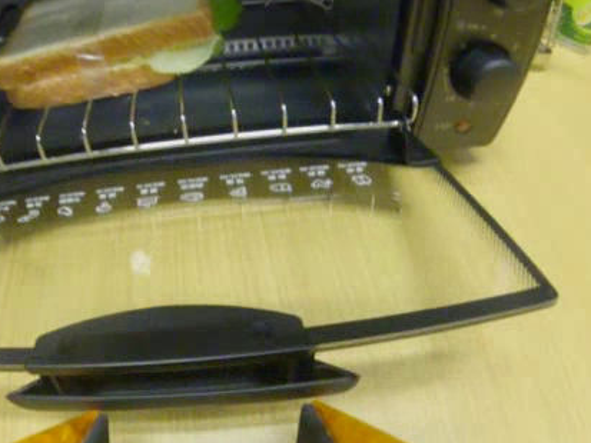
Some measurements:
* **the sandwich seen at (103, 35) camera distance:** 6.6 in.
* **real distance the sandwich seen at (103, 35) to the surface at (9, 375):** 7.2 in.
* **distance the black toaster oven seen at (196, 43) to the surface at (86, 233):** 5.0 in.
